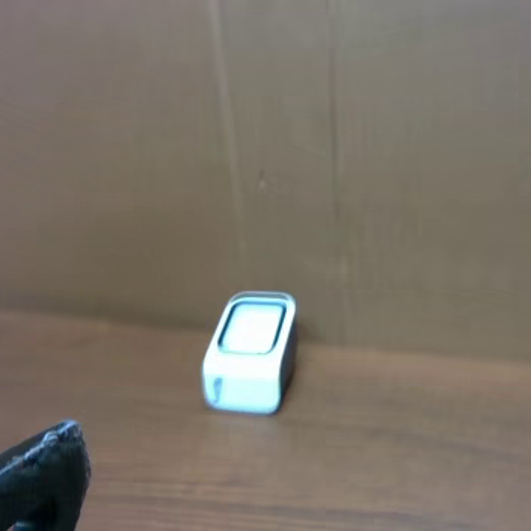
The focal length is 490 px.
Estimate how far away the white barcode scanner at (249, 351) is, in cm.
59.9
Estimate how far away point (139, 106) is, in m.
0.65
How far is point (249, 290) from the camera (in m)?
0.71
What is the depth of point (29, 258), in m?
0.83
